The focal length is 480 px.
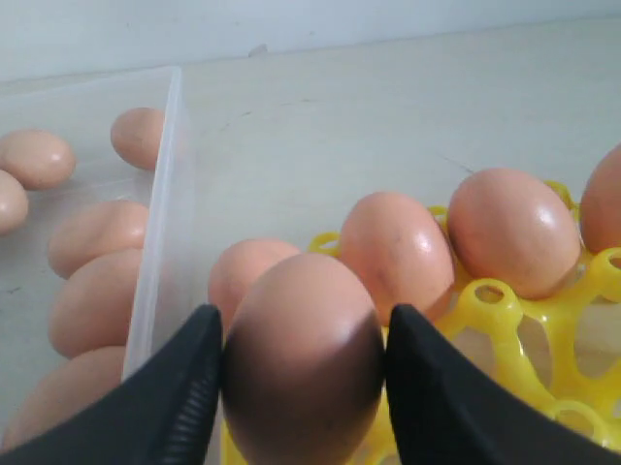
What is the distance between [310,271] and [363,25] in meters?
0.408

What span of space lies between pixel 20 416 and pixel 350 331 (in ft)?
0.456

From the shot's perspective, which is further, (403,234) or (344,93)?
(344,93)

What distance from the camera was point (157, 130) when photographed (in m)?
0.307

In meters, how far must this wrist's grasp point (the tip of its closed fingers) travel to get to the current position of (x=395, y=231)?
0.064

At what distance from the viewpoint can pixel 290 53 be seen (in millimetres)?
480

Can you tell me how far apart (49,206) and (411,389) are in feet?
1.017

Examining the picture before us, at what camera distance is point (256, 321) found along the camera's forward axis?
10.2 centimetres

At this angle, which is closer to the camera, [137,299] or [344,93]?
[137,299]

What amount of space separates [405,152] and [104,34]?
0.350 meters

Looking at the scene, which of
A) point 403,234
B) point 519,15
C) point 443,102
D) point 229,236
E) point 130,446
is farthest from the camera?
point 519,15

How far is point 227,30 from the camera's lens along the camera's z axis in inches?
18.74

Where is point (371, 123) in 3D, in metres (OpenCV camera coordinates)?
(0.046, -0.065, 0.354)

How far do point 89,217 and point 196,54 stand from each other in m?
0.303

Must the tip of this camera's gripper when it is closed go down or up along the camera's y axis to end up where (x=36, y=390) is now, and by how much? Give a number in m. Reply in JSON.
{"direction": "down", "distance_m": 0.034}

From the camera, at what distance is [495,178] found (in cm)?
18.3

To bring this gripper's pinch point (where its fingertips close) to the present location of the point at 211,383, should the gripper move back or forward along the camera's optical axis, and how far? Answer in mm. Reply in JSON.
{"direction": "back", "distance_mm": 22}

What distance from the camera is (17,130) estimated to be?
32.0 cm

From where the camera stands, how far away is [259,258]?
6.98 inches

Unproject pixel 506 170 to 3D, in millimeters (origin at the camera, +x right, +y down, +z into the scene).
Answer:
(77, -16, 189)

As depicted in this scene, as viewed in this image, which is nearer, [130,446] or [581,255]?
[130,446]

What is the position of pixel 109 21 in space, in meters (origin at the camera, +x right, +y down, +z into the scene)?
(-0.199, -0.188, 0.479)

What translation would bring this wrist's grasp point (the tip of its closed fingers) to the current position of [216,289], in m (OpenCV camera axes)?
(-0.034, -0.002, 0.060)

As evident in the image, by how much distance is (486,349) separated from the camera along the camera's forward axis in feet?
0.522

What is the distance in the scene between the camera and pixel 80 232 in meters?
0.238

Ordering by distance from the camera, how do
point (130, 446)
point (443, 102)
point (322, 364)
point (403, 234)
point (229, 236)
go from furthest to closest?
point (443, 102)
point (229, 236)
point (403, 234)
point (322, 364)
point (130, 446)

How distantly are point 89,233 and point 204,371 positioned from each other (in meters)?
0.167
